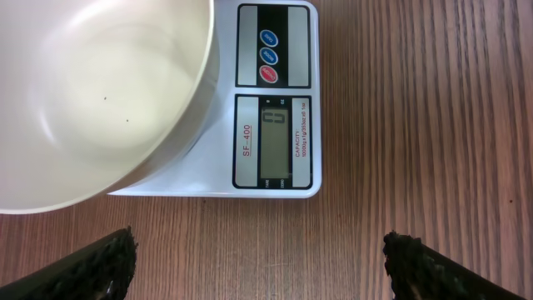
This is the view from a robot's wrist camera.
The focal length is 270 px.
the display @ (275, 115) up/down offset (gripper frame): Up 9 mm.
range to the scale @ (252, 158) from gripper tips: 101 mm.
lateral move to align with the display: Right 6 mm.
